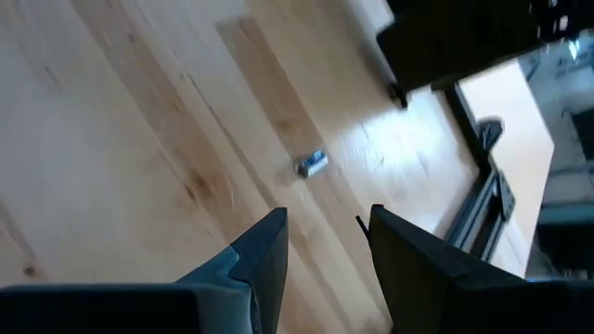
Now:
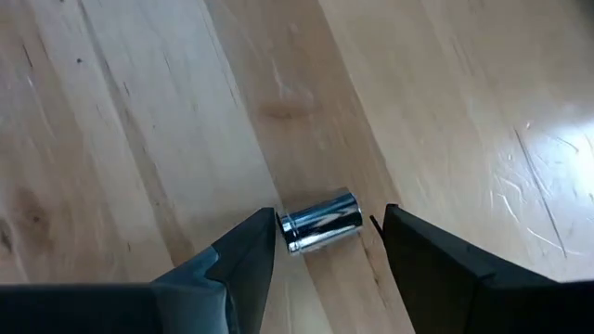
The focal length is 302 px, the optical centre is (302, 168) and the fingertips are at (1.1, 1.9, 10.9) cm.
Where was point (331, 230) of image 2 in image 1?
[322, 159]
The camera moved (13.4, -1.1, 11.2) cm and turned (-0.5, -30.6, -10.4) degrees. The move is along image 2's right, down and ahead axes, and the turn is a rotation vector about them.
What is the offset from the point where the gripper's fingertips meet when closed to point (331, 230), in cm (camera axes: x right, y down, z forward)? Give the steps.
In image 1: (322, 159)
Lens distortion: small
With the camera's turn undone = (322, 159) rotated by (0.5, 30.6, 10.4) degrees = (510, 176)
Disparity in x = 510 - 331 = 179 px
Pixels from centre = 510 - 302 = 208 px
Depth = (focal length * move right - pixels from centre * move ahead) / disparity = (302 * 13.4 - 208 * 11.2) / 179 = (4046.8 - 2329.6) / 179 = 1717.2 / 179 = 9.6 cm
Right of the camera = (x - centre x) * depth / focal length = (331 - 302) * 9.6 / 302 = 0.9 cm
Down from the camera = (y - centre y) * depth / focal length = (230 - 168) * 9.6 / 302 = 2.0 cm
Offset = (right, down, depth) - fingertips = (0.9, 2.0, 9.6) - (1.1, 1.9, 10.9) = (-0.2, 0.1, -1.3) cm
If I closed now, would that point be between the fingertips? yes
